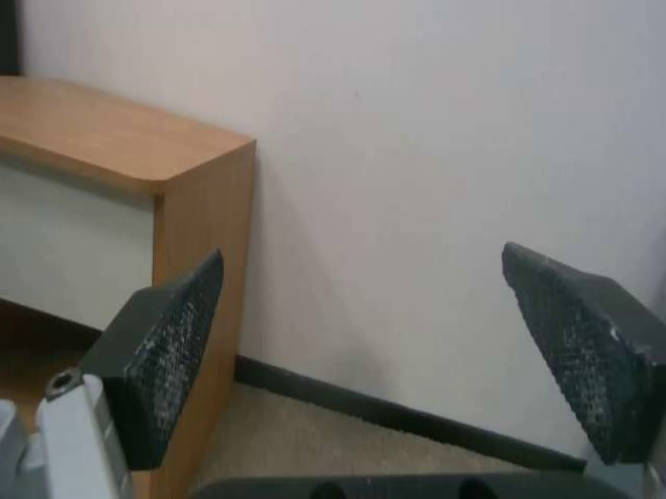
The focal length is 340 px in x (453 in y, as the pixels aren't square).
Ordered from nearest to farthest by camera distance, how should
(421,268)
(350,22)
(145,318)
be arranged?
(145,318), (350,22), (421,268)

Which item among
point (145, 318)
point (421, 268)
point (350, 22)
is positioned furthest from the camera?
point (421, 268)

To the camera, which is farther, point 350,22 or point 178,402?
point 350,22

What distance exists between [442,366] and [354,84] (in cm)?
50.9

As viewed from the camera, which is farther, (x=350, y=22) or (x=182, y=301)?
(x=350, y=22)

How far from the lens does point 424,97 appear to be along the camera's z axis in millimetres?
627

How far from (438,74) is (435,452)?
63.5cm

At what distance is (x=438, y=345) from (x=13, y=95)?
2.710ft

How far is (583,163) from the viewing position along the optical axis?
2.094ft

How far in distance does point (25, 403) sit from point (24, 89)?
1.273 ft

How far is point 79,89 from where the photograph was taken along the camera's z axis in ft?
2.07

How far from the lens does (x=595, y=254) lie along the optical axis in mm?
685

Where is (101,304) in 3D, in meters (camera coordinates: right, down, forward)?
(-0.287, 0.052, 0.410)

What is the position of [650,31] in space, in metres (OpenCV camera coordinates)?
(0.540, -0.279, 0.571)

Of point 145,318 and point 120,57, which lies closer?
point 145,318

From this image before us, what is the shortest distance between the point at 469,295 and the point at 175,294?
28.31 inches

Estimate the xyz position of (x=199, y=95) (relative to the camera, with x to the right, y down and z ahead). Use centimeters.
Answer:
(-26.4, -22.6, 65.4)

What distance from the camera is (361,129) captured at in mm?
650

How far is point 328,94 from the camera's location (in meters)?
0.64

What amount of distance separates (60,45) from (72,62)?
2.9 centimetres

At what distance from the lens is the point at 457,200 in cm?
67.4

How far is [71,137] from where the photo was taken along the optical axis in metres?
0.40

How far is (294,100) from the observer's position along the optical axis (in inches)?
25.36
